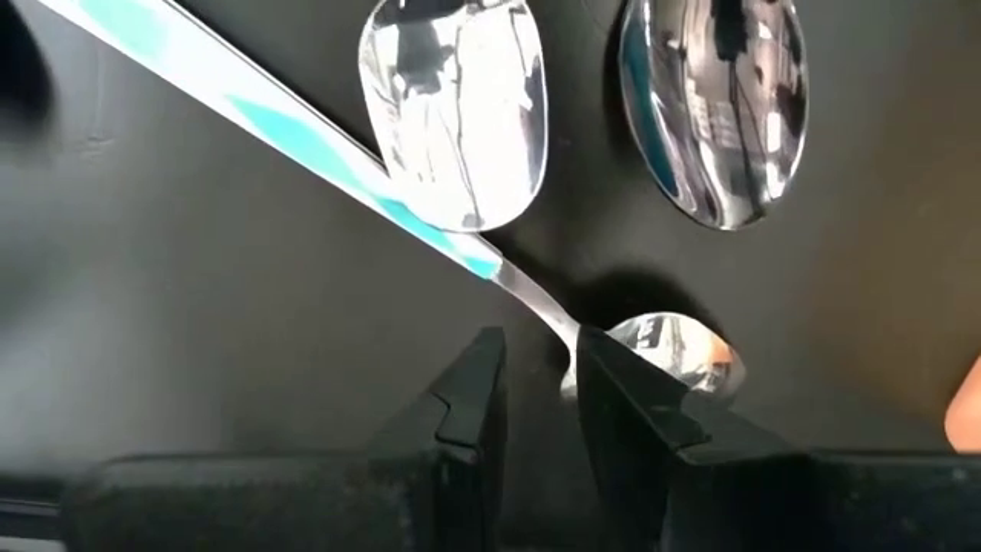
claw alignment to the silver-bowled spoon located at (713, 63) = Right 1.2 inches; up 2.4 inches
